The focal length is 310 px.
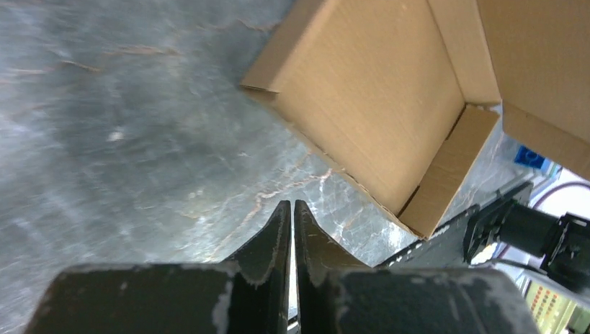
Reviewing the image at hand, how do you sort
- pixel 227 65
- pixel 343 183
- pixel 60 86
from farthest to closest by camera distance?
1. pixel 343 183
2. pixel 227 65
3. pixel 60 86

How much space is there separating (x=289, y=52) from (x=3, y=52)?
97 mm

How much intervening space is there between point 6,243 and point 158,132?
66 mm

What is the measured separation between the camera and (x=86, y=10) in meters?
0.11

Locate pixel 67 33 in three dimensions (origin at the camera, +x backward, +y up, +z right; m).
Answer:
(-0.105, 0.045, -0.077)

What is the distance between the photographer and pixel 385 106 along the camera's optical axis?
217 mm

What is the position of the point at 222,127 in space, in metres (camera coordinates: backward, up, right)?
(-0.150, 0.019, -0.035)

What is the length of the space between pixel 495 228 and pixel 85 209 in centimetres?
48.1

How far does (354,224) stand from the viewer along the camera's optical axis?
0.24 m

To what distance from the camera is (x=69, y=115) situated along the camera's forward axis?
112 millimetres

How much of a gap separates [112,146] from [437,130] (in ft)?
0.81

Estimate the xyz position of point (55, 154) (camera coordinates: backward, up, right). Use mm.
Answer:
(-113, 5, -88)

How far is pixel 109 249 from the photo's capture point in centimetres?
13.6

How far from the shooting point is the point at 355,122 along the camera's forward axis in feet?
0.67

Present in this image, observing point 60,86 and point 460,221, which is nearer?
point 60,86

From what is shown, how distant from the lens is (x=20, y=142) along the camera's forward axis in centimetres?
10.6

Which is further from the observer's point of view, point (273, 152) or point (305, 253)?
point (273, 152)

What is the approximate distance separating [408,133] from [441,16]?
0.09m

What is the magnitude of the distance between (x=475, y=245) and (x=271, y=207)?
357 mm

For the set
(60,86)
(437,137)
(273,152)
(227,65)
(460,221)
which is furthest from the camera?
(460,221)

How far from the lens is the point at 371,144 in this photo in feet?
0.73

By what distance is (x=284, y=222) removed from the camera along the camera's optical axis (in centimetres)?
11.4

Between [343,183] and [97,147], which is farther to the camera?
[343,183]
